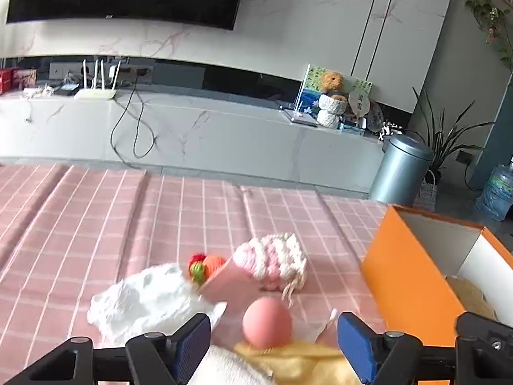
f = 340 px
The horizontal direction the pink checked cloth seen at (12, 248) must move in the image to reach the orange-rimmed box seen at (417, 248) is right.
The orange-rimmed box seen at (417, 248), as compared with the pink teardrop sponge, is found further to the right in the image.
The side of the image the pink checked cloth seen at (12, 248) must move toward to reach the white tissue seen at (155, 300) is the right.
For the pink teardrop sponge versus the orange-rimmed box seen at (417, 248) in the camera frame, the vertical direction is down.
